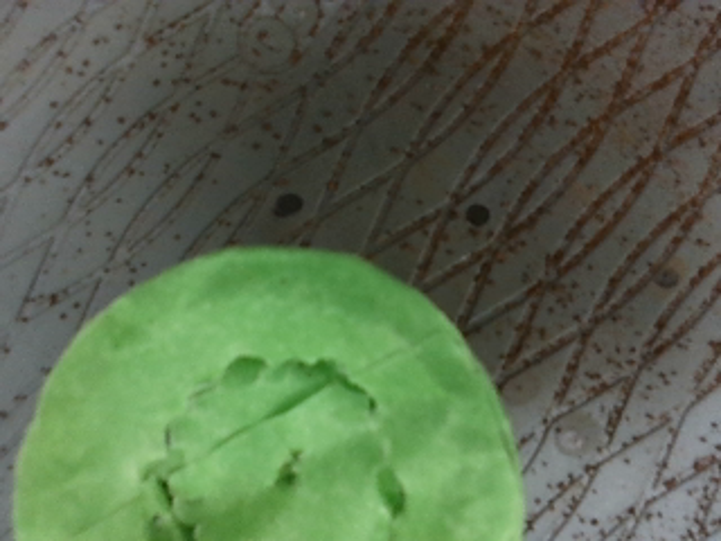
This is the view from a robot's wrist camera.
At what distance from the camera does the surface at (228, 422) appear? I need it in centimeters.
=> Depth: 7.9 cm.
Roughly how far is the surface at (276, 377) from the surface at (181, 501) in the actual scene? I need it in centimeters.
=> Roughly 1.8 cm in a straight line.
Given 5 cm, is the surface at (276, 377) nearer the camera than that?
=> no
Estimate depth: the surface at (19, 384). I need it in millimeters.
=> I'd estimate 111 mm.
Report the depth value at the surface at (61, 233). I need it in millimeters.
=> That's 111 mm.
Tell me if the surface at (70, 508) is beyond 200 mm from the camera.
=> no
